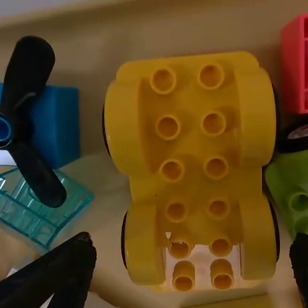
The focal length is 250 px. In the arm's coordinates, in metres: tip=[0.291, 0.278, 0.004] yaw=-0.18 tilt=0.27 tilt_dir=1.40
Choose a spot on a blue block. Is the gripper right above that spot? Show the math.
Blue block: at (63, 125)
Going straight down, the gripper lands at: (191, 240)
Error right in the picture ~ -0.052 m
Error up in the picture ~ 0.045 m
Picture right, in the arm's axes = (cos(yaw), sin(yaw)) = (cos(-0.18), sin(-0.18)) = (0.984, -0.179)
Picture up, in the arm's axes = (-sin(yaw), cos(yaw)) = (0.179, 0.984)
Move = error right * picture right + error up * picture up = -0.052 * (0.984, -0.179) + 0.045 * (0.179, 0.984) = (-0.043, 0.054) m
Goal = tip + move = (0.291, 0.278) + (-0.043, 0.054) = (0.248, 0.332) m
Distance to move = sqrt((-0.043)**2 + 0.054**2) = 0.069 m
Lined up (within 0.02 m)? 0.069 >= 0.02, so no
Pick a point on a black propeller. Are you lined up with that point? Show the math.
Black propeller: at (28, 122)
Going straight down, the gripper lands at: (191, 240)
Error right in the picture ~ -0.062 m
Error up in the picture ~ 0.048 m
Picture right, in the arm's axes = (cos(yaw), sin(yaw)) = (cos(-0.18), sin(-0.18)) = (0.984, -0.179)
Picture up, in the arm's axes = (-sin(yaw), cos(yaw)) = (0.179, 0.984)
Move = error right * picture right + error up * picture up = -0.062 * (0.984, -0.179) + 0.048 * (0.179, 0.984) = (-0.052, 0.058) m
Goal = tip + move = (0.291, 0.278) + (-0.052, 0.058) = (0.239, 0.336) m
Distance to move = sqrt((-0.052)**2 + 0.058**2) = 0.078 m
Lined up (within 0.02 m)? 0.078 >= 0.02, so no
